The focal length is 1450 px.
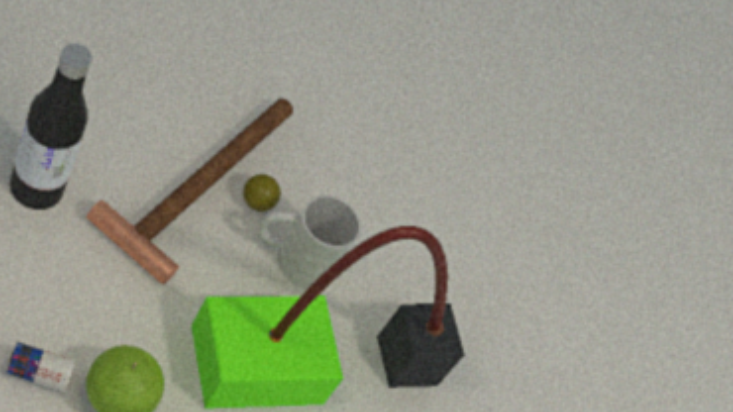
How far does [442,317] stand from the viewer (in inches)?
60.44

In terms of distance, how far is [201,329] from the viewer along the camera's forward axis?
1478 millimetres

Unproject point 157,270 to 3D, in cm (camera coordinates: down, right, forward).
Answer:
(6.8, -21.9, 151.1)

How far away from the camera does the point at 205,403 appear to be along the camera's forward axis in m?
1.463

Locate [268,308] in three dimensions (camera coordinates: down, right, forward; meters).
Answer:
(0.104, -0.100, 1.480)

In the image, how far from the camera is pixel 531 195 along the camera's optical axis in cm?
178.0

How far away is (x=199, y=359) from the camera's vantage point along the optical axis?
1.484 metres

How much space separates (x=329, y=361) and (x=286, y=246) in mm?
160

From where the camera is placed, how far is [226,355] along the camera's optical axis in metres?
1.432

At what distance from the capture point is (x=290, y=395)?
4.848 ft

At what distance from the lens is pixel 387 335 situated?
156.1cm

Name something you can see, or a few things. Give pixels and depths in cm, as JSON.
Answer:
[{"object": "bottle", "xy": [52, 133], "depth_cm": 141.3}, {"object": "battery", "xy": [40, 367], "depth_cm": 139.2}, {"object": "mug", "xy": [302, 248], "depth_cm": 154.2}]
